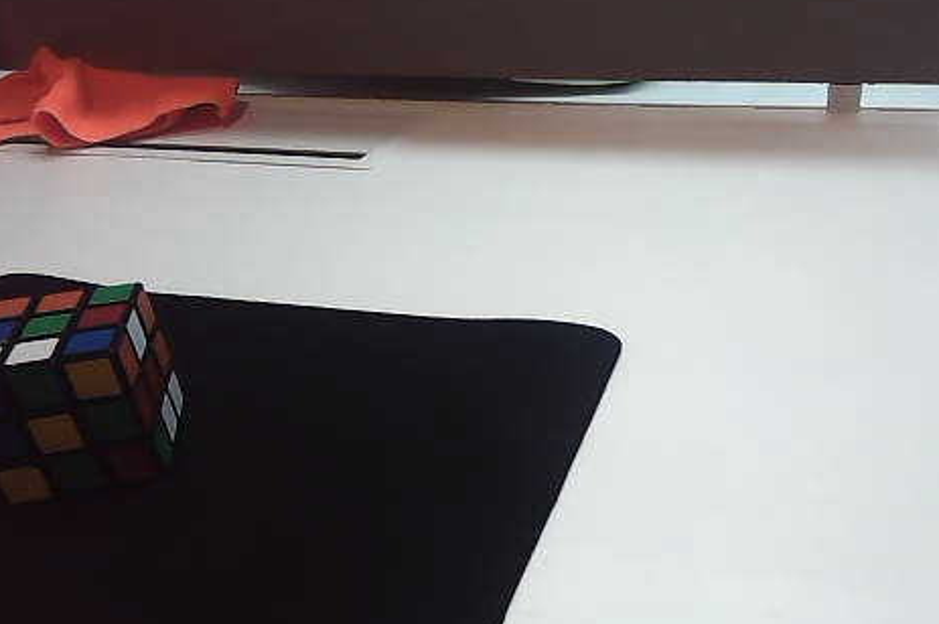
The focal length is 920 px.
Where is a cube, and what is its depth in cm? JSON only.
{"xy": [61, 377], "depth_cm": 32.1}
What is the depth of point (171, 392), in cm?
37.7
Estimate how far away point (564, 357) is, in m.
0.408
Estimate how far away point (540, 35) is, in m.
0.690
